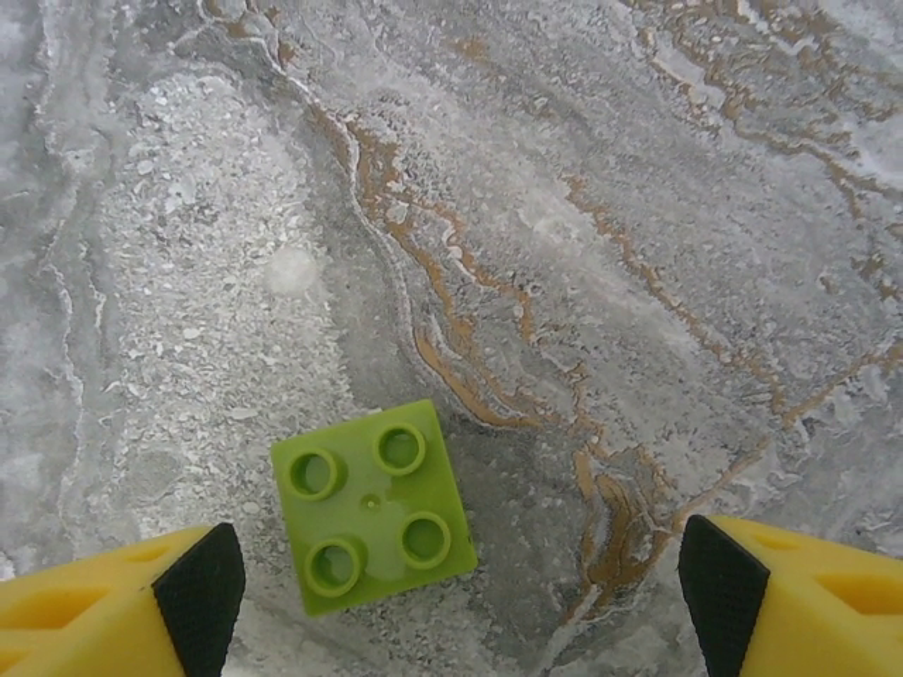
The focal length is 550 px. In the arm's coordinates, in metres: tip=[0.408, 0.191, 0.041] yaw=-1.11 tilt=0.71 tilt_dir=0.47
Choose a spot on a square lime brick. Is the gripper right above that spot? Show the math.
Square lime brick: at (368, 492)
Where the gripper would land: (459, 546)
Error right in the image: about -0.016 m
Error up in the image: about 0.009 m
Image right, in the arm's axes = (cos(yaw), sin(yaw)) = (cos(-1.11), sin(-1.11)) = (0.445, -0.896)
Image up, in the arm's axes = (-sin(yaw), cos(yaw)) = (0.896, 0.445)
Move = error right * image right + error up * image up = -0.016 * (0.445, -0.896) + 0.009 * (0.896, 0.445) = (0.001, 0.018) m
New position = tip + move = (0.408, 0.191) + (0.001, 0.018) = (0.409, 0.209) m
Length of the move = sqrt(0.001^2 + 0.018^2) = 0.018 m
Lined up (within 0.02 m)? 0.018 < 0.02, so yes
